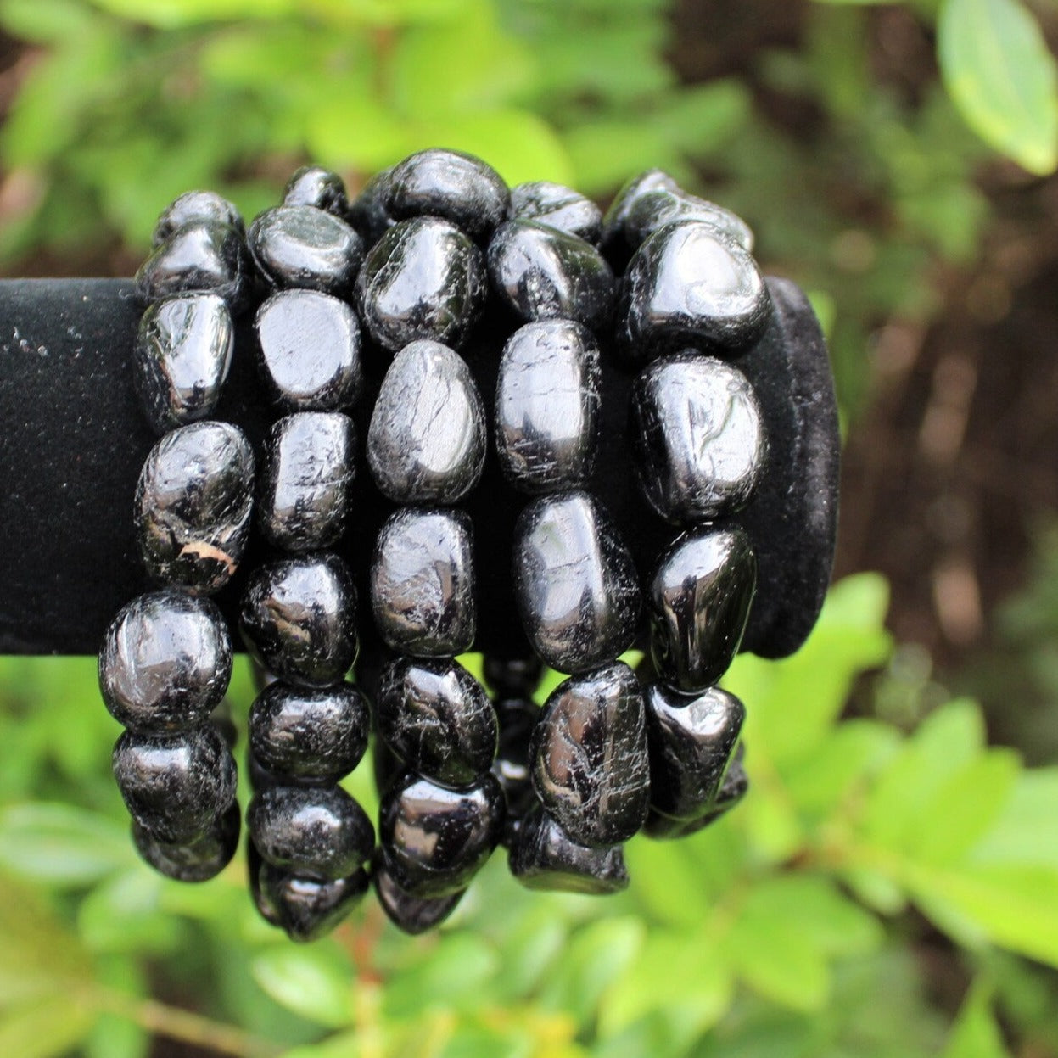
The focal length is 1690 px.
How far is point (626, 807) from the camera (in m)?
0.17
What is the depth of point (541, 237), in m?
0.18
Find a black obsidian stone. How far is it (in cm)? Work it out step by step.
Location: (573, 582)
Edges: (556, 495), (590, 667)
Apparent size = sqrt((590 - 556)^2 + (667 - 495)^2) = 175 px
Real size ≈ 1.8 cm
Distance = focal length * real size / apparent size = 1690 * 1.8 / 175 = 17.4 cm
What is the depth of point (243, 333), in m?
0.18
